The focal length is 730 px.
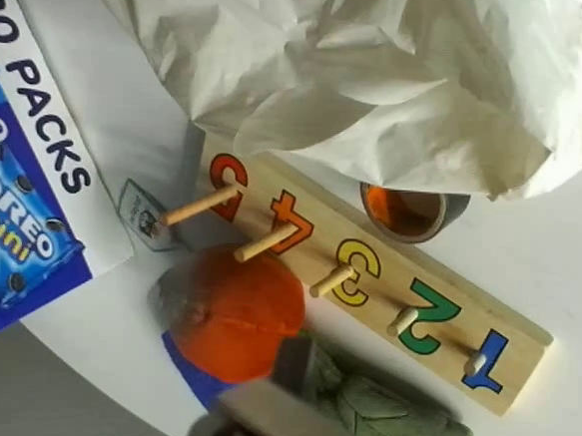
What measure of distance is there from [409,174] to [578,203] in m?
0.077

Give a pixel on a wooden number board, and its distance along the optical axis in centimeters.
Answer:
(381, 281), 37.7 centimeters

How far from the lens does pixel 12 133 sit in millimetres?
459

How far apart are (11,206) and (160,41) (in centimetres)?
16.4

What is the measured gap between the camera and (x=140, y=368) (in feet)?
1.857

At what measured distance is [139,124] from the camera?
1.505ft

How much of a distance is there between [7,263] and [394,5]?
27.5cm

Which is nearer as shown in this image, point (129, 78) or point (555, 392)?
point (555, 392)

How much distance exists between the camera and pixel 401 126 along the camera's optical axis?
322mm

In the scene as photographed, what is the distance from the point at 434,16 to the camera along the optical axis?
0.289 metres

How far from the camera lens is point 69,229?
0.476 m

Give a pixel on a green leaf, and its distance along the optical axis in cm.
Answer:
(394, 427), 39.0 cm

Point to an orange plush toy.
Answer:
(237, 310)

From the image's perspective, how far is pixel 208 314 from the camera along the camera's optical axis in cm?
38.1

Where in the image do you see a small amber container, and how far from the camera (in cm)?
(410, 212), 35.0 cm

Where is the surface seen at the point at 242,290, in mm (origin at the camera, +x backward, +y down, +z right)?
(-382, 38, -25)

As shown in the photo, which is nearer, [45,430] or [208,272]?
[208,272]

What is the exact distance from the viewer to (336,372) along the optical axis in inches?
16.43

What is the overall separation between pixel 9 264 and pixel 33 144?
0.247 ft

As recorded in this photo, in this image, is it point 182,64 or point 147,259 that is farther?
point 147,259

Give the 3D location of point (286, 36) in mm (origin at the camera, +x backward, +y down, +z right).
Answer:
(-343, -83, -2)
